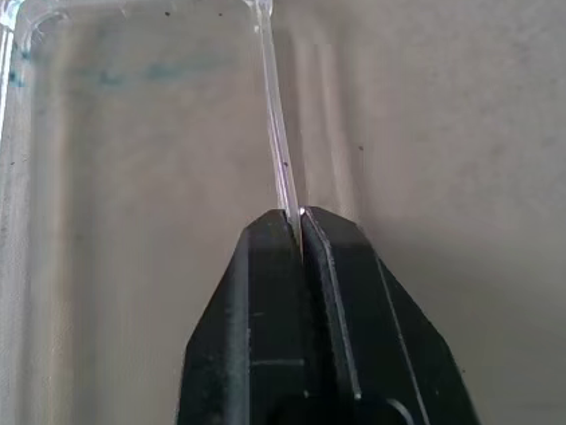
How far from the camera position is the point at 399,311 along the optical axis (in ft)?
0.224

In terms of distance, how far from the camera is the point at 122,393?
9.6cm

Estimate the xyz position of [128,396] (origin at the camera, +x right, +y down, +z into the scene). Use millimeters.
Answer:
(-29, 34, 96)

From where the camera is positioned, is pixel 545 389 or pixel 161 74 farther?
pixel 161 74

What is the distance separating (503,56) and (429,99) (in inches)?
0.81

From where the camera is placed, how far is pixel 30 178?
0.111 meters

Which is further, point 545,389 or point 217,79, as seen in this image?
point 217,79

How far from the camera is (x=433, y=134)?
114mm

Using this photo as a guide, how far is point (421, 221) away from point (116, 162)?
65 mm

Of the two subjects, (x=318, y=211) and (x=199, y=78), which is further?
(x=199, y=78)

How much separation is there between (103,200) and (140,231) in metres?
0.011

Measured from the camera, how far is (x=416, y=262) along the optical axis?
10.4 centimetres

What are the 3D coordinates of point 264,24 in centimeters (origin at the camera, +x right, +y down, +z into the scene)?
(-0.4, -4.5, 12.4)

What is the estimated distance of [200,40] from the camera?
123 mm

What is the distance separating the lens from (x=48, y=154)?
113 millimetres

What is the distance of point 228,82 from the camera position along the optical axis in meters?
0.119

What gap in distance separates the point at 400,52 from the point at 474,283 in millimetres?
54

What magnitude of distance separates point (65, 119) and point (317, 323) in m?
0.080

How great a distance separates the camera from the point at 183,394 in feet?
0.197

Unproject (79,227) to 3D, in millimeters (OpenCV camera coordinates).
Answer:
(-42, 3, 107)

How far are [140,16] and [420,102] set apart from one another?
70 millimetres
